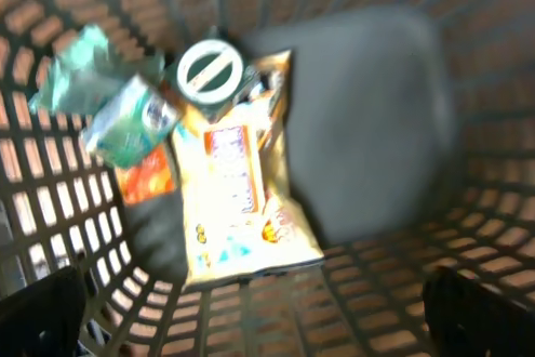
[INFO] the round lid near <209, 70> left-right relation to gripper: left
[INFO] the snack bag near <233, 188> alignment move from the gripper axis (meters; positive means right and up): [-0.017, -0.089]
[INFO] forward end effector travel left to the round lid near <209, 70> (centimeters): 25.1
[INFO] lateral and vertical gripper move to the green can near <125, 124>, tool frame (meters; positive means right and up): [-0.102, -0.025]
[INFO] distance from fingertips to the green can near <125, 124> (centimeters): 22.3
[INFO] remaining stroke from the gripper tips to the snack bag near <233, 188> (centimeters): 20.5
